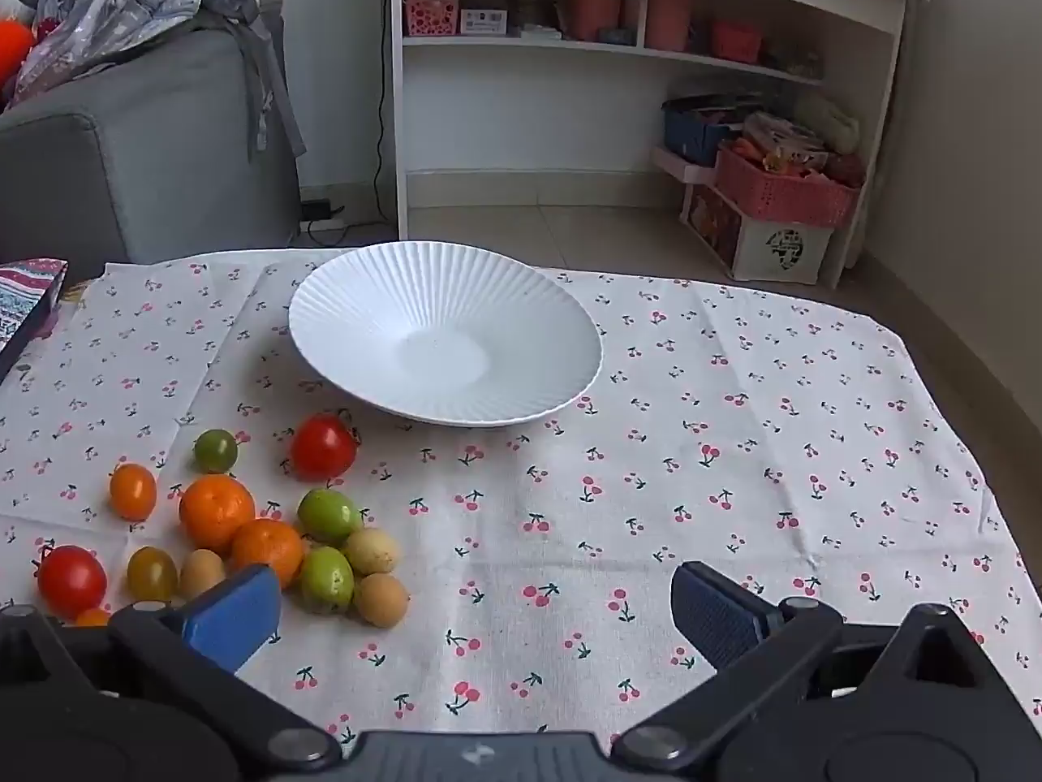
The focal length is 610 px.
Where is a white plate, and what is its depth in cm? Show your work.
Position in the image: (432, 331)
Opposite edges: (292, 300), (600, 366)
Size in pixels = sqrt((600 - 292)**2 + (366 - 300)**2) = 315 px
Physical size ~ 20.7 cm
Distance from the camera = focal length * physical size / size in pixels = 610 * 20.7 / 315 = 40.1 cm
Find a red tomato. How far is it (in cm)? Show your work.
Position in the image: (325, 449)
Opposite edges: (291, 447), (356, 447)
Size in pixels = 356 - 291 = 65 px
Physical size ~ 3.8 cm
Distance from the camera = focal length * physical size / size in pixels = 610 * 3.8 / 65 = 35.7 cm
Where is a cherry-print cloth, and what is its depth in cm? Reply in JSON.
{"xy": [771, 438], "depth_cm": 37.1}
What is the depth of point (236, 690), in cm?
6.5
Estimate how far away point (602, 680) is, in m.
0.258
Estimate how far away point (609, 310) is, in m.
0.475
